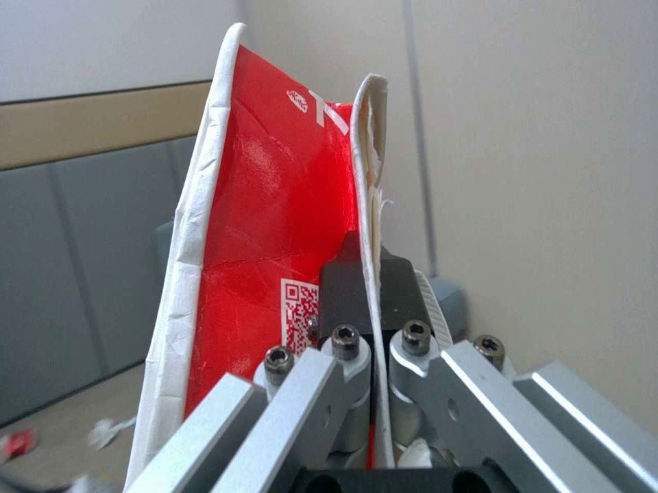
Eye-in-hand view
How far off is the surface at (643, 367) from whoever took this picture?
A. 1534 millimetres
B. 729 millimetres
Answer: B
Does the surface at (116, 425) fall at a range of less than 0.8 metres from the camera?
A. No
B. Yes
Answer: A
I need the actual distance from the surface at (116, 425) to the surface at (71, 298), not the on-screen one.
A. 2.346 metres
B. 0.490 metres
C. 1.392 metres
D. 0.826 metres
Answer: B
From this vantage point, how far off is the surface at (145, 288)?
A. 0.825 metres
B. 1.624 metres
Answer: B
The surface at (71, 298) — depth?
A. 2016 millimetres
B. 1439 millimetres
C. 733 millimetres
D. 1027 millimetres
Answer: B
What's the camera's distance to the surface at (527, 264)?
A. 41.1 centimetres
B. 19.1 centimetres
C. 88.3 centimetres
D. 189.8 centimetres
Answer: C
